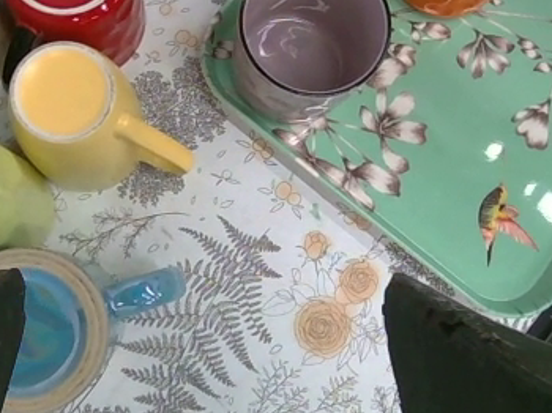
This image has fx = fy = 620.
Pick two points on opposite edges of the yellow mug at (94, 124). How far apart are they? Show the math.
True size ≈ 7.2 cm
Edges: (41, 170), (133, 91)
Apparent size = sqrt((133 - 41)^2 + (170 - 91)^2) = 121 px
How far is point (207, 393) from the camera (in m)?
0.416
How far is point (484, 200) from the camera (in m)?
0.439
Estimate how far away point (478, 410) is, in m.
0.096
